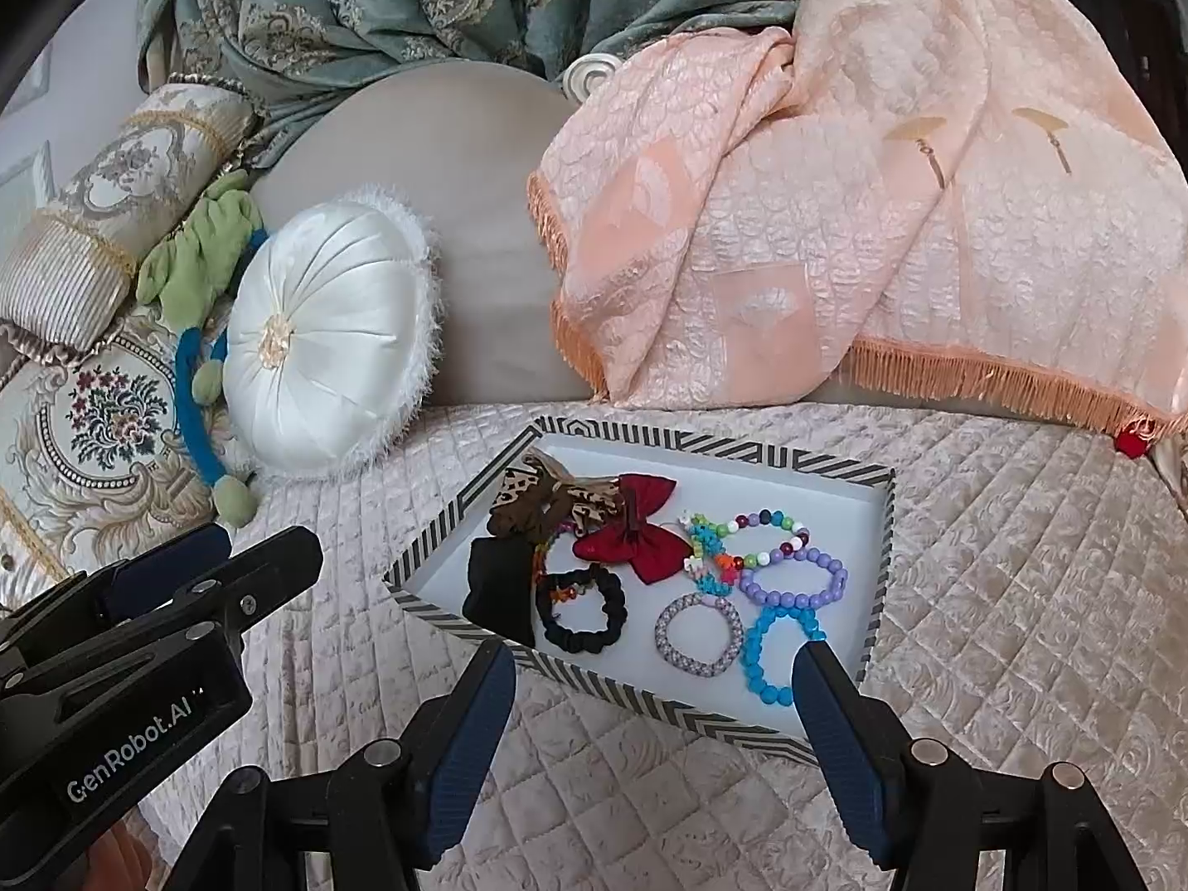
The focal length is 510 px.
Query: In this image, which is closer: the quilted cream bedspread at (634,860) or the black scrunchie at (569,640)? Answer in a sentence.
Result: The quilted cream bedspread is closer to the camera.
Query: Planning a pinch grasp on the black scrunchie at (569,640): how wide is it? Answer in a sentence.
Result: My estimate is 0.058 meters.
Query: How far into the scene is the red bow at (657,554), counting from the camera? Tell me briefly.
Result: Roughly 0.361 meters from the viewpoint.
